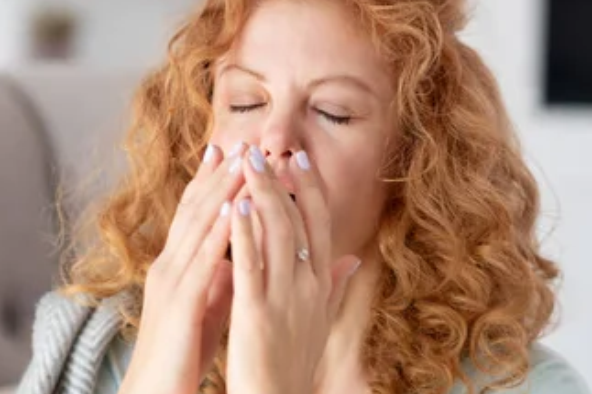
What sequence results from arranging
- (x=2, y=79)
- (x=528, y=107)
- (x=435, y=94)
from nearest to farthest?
(x=435, y=94) → (x=2, y=79) → (x=528, y=107)

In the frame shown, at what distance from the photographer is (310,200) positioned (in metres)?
1.29

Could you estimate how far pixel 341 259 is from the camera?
1369 millimetres

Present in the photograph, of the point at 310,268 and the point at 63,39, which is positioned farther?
the point at 63,39

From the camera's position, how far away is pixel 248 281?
124 cm

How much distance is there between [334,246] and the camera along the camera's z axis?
146 centimetres

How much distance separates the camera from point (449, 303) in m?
1.47

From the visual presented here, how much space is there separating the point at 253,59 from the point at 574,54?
2975mm

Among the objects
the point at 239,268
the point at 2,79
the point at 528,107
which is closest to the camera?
the point at 239,268

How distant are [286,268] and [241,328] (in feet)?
0.21

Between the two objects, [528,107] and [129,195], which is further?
[528,107]

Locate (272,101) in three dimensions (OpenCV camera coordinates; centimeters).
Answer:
(-2, -9, 138)

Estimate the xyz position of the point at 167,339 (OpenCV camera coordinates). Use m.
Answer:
(-0.11, 0.12, 1.26)

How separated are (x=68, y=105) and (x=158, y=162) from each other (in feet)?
2.25

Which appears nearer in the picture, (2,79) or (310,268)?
(310,268)

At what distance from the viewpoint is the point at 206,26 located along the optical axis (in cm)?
149

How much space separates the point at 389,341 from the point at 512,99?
2.79 metres

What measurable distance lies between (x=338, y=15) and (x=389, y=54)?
6cm

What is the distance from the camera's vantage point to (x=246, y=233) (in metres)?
1.24

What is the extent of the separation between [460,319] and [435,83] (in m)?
0.23

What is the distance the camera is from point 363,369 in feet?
4.88

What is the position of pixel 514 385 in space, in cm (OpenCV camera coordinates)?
(20, 18, 139)

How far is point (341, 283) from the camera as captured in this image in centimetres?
135
